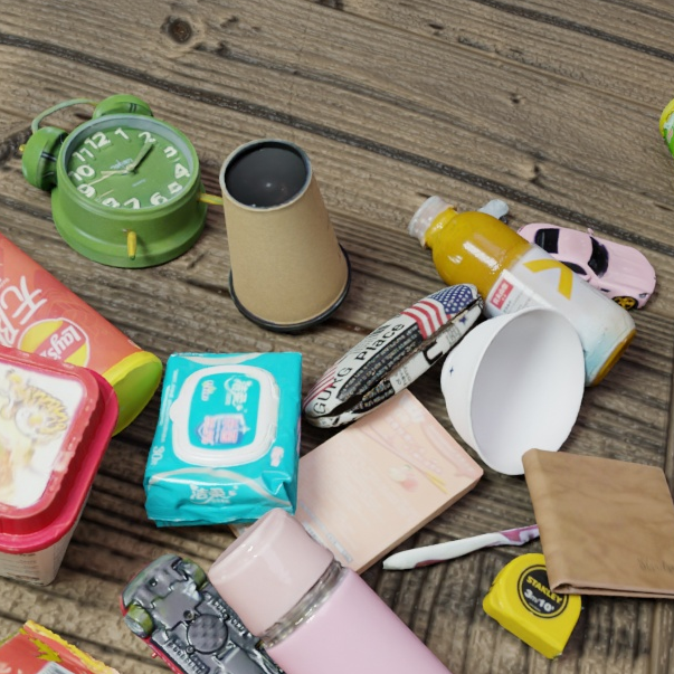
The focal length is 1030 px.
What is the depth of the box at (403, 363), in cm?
73.1
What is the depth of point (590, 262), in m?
0.816
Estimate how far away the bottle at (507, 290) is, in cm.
78.4
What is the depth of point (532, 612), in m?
0.649
